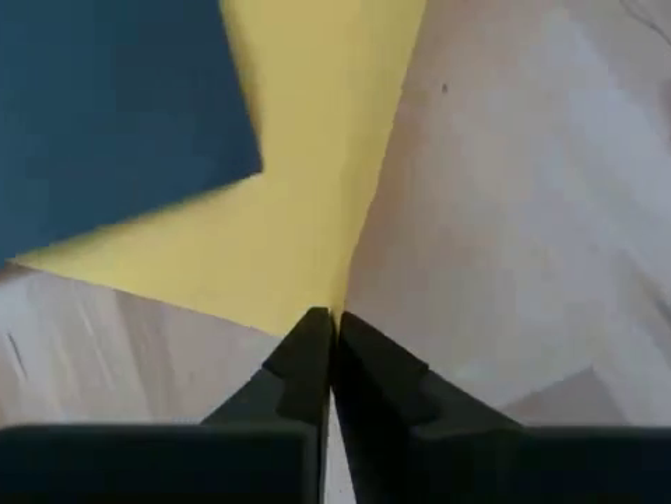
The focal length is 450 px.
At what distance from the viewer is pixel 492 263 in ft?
0.431

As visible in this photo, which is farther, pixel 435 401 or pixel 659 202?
pixel 659 202

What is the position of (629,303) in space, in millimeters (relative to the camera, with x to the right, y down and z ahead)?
(76, 13, 124)

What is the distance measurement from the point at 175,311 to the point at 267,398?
0.330 ft

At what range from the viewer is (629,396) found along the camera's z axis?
0.403 feet

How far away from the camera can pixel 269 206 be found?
0.146 meters

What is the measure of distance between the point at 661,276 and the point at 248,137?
0.400ft

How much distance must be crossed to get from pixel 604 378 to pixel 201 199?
0.128 metres

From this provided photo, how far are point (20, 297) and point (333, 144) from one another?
0.133m

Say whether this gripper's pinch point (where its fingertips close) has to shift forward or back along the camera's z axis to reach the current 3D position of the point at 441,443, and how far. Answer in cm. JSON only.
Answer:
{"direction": "back", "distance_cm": 5.9}

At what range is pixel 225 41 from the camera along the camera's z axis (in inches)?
5.74

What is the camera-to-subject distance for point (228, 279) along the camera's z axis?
147 mm

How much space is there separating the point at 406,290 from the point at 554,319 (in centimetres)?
4.0

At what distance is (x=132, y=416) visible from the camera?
5.98 inches

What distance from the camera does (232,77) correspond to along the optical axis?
0.477 feet

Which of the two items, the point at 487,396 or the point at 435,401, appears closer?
the point at 435,401

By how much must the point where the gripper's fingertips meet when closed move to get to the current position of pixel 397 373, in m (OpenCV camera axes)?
(0.009, 0.000, -0.038)

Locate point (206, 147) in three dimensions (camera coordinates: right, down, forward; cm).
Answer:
(-4.3, -3.4, 14.6)

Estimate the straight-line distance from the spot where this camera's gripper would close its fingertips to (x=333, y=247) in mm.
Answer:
38

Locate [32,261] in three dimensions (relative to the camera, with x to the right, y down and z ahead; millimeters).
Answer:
(-115, 3, 161)

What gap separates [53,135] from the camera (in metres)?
0.149

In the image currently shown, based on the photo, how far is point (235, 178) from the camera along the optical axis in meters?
0.146

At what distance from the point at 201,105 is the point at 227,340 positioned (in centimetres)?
7.8

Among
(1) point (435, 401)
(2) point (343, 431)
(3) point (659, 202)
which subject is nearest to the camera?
(1) point (435, 401)

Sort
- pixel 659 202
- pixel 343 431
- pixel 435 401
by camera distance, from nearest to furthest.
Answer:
pixel 435 401 → pixel 343 431 → pixel 659 202

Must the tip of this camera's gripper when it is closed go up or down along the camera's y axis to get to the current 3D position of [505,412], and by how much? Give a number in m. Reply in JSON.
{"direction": "down", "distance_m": 0.026}
